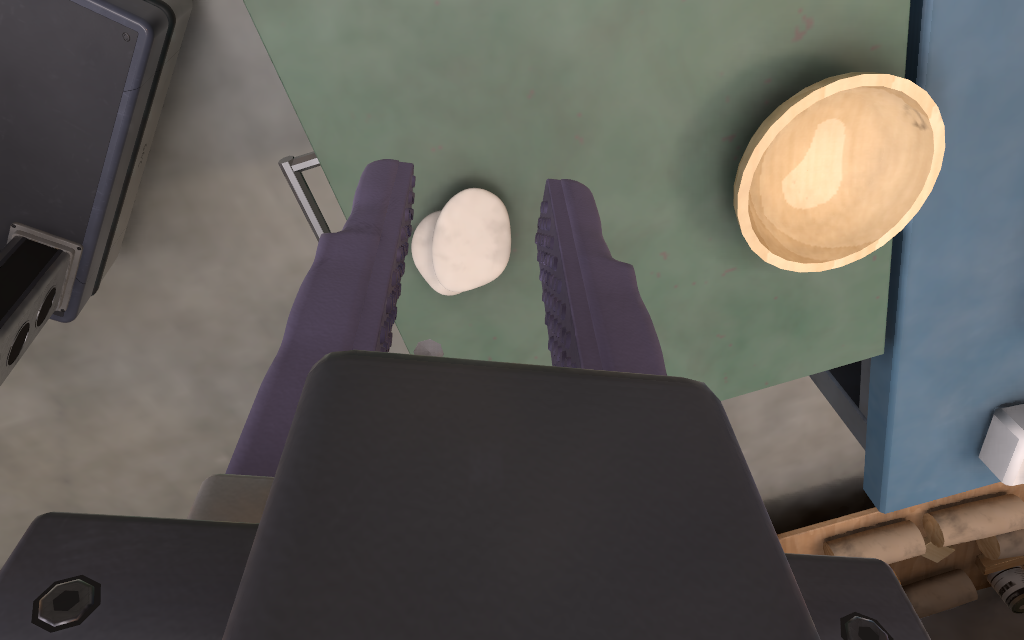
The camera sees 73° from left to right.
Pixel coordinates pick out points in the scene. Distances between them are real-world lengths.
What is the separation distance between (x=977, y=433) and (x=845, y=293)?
0.263m

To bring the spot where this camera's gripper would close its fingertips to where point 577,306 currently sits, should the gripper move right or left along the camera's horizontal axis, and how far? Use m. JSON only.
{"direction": "right", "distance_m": 0.020}

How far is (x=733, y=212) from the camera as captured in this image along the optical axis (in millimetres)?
495

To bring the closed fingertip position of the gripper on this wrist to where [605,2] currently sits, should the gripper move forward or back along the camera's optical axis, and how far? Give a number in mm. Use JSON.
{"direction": "forward", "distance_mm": 235}

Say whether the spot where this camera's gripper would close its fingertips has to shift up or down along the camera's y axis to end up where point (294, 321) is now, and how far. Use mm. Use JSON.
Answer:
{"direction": "down", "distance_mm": 29}

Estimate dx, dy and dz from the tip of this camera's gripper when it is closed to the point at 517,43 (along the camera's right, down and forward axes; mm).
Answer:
(12, -135, 242)

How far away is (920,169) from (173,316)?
1468 millimetres

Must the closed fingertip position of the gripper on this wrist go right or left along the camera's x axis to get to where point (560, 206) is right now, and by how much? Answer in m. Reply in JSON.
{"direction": "right", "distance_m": 0.019}

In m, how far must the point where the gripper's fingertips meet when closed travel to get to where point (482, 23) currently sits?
0.274

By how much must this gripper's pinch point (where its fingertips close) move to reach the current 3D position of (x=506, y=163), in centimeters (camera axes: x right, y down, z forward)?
(0.5, -7.4, 28.4)

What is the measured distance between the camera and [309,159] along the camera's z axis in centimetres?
48.7

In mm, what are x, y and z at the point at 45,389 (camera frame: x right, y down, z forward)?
(-1068, 159, 1577)

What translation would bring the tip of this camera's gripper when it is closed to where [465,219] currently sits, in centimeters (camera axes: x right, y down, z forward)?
(-2.2, -3.7, 28.0)

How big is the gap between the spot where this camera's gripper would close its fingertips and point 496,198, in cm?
28.6

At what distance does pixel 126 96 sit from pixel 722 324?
2.991ft

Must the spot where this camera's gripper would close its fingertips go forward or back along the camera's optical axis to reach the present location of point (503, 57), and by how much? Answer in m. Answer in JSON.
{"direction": "forward", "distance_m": 0.246}

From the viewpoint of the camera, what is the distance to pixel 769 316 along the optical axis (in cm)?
55.5

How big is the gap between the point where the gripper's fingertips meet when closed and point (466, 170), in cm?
29.3

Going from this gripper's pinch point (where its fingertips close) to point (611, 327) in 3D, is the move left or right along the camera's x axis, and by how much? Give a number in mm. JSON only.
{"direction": "right", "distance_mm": 25}

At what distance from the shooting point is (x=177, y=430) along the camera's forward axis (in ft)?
5.567
